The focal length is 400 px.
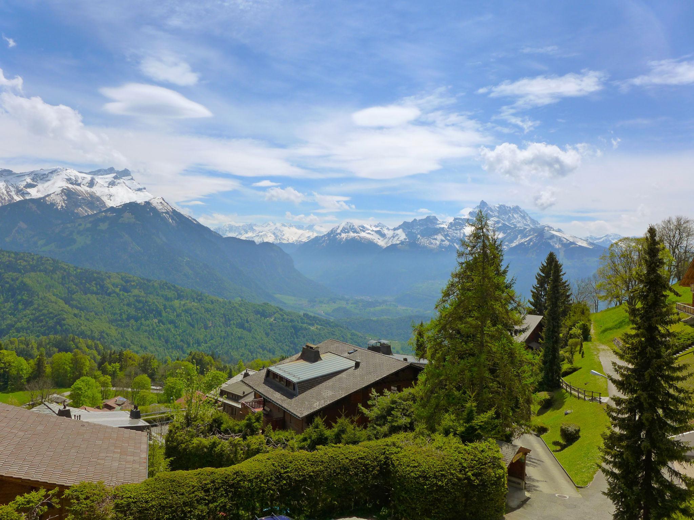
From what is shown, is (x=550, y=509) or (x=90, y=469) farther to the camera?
(x=550, y=509)

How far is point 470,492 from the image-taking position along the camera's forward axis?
1817 cm

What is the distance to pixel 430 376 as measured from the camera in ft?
84.3

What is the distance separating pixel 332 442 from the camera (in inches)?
1032

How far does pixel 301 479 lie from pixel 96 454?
36.8ft

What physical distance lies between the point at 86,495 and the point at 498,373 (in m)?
21.3

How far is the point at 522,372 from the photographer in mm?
25328

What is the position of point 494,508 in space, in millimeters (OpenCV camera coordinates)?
(6842, 11528, 18625)

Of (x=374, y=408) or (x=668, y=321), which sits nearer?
(x=668, y=321)

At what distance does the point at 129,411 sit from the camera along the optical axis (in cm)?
7725

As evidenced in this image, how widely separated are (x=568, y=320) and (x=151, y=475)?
6459 cm

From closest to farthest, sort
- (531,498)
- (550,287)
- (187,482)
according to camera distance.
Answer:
1. (187,482)
2. (531,498)
3. (550,287)

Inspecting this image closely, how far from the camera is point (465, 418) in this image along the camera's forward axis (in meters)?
22.0

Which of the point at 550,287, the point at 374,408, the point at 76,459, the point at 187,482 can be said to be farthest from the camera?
the point at 550,287

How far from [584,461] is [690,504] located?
1389 centimetres

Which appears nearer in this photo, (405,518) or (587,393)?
(405,518)

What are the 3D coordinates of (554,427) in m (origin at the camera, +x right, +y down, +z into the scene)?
(19.75, 15.95, 38.25)

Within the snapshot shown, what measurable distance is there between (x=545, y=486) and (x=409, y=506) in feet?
45.5

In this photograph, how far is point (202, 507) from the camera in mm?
16031

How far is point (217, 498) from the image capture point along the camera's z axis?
16.7 m

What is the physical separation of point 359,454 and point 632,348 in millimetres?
13357

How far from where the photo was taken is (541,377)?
2861 cm

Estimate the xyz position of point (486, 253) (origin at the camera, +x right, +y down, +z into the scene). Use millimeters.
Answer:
(8988, -426, 25953)
